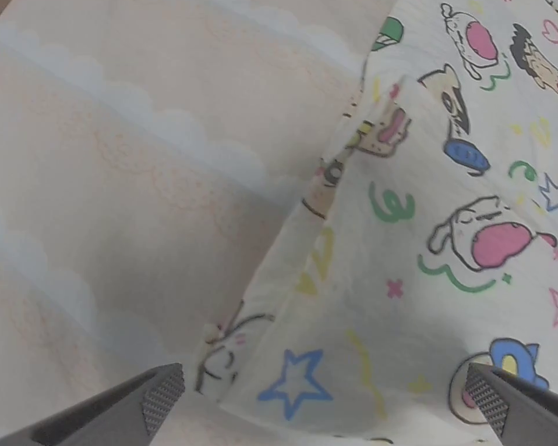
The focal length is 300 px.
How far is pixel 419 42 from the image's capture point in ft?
0.450

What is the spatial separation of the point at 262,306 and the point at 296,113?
0.082 m

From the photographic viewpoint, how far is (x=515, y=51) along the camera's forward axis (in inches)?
5.72

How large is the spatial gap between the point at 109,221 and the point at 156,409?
0.071 m

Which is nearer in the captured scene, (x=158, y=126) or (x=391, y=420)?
(x=391, y=420)

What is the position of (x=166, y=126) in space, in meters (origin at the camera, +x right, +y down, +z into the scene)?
(-0.048, -0.040, 0.123)

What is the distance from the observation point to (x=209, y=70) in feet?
0.428

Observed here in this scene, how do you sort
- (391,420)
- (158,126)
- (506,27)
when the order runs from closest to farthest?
(391,420)
(158,126)
(506,27)

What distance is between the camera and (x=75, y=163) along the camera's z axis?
117 mm

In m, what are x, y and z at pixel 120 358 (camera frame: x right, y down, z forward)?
(-0.060, 0.050, 0.103)

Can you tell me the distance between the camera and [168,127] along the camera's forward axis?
0.123 meters

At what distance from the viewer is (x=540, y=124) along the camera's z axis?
0.443 feet

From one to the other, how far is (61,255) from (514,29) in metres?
0.292

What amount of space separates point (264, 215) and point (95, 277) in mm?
70

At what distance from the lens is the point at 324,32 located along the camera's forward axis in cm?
14.0

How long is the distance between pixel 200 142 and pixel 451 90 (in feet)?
0.403

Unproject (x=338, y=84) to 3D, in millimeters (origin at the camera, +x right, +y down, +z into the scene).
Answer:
(26, -65, 133)

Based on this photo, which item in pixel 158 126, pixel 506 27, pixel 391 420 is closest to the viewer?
pixel 391 420

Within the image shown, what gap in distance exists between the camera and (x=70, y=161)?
117mm

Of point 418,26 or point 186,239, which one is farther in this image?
point 418,26

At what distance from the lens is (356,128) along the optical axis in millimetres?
121

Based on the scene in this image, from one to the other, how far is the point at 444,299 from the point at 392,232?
1.31 inches

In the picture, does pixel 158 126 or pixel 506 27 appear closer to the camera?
pixel 158 126
